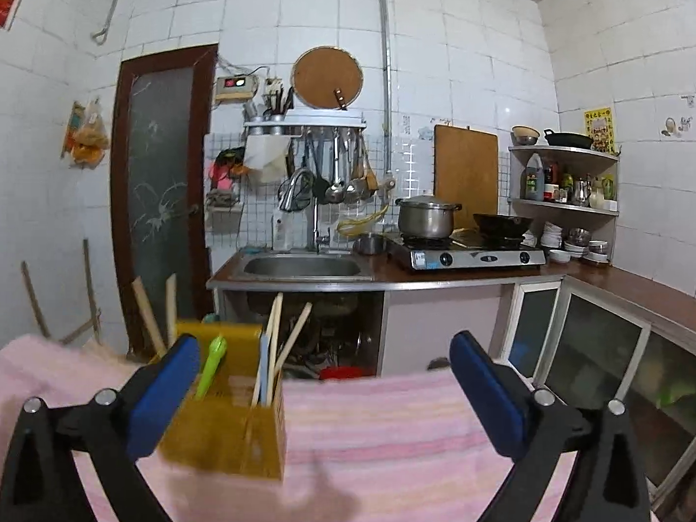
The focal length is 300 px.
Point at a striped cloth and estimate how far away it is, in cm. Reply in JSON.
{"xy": [392, 471], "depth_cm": 27.4}
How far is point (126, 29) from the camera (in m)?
1.25
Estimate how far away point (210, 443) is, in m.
0.25
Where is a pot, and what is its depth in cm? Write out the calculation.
Position in the image: (425, 215)
Endpoints: (398, 217), (453, 217)
Size in the image = 453 - 398 = 55 px
Actual size ≈ 23.2 cm
Depth = focal length * actual size / size in the image = 300 * 23.2 / 55 = 126.5 cm
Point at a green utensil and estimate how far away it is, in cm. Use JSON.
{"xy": [217, 351], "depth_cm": 29.2}
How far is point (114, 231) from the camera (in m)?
1.50
